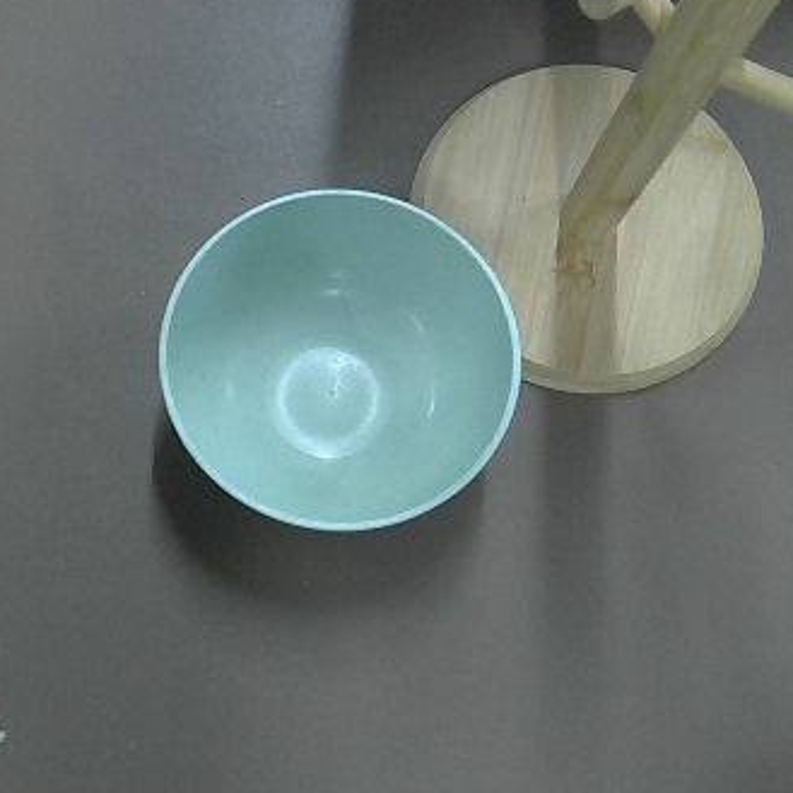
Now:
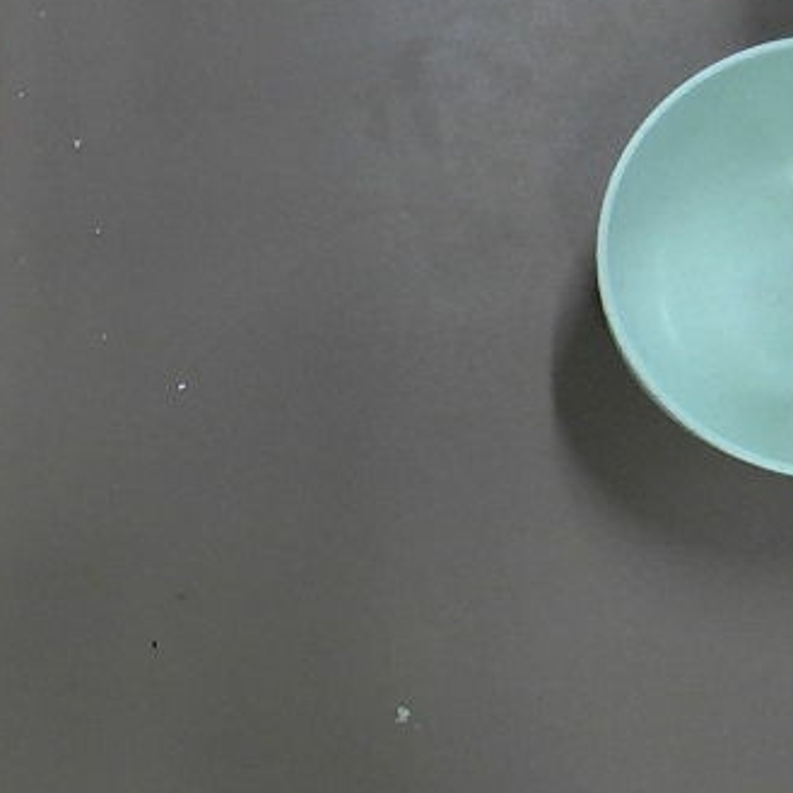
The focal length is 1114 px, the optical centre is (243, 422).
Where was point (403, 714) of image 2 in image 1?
[0, 736]
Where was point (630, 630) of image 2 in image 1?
[198, 665]
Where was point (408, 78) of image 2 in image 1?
[60, 204]
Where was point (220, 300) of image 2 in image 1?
out of view
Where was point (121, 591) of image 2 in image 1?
out of view
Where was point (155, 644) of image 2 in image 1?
out of view
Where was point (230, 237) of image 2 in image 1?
out of view
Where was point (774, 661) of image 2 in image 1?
[313, 694]
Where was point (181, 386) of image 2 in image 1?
out of view
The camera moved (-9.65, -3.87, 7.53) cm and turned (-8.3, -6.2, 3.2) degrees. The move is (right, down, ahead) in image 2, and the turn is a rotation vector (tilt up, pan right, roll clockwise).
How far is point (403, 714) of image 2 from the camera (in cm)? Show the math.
Match in image 1: (0, 736)
Lens distortion: small
Corrected for the turn = (0, 736) rotated by (8.3, 6.2, -3.2) degrees = (142, 573)
Disparity in x = 142 - 403 = -261 px
Pixels from centre = 142 - 243 = -101 px
Depth = (focal length * move right - pixels from centre * move ahead) / disparity = (1114 * (-9.65) - (-101) * 7.53) / (-261) = (-10750.1 - (-760.53)) / (-261) = -9989.57 / (-261) = 38.3 cm
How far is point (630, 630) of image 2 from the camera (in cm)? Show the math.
Match in image 1: (198, 665)
Lens distortion: small
Corrected for the turn = (198, 665) rotated by (8.3, 6.2, -3.2) degrees = (327, 499)
Disparity in x = 327 - 630 = -303 px
Pixels from centre = 327 - 243 = 84 px
Depth = (focal length * move right - pixels from centre * move ahead) / disparity = (1114 * (-9.65) - 84 * 7.53) / (-303) = (-10750.1 - 632.52) / (-303) = -11382.62 / (-303) = 37.6 cm
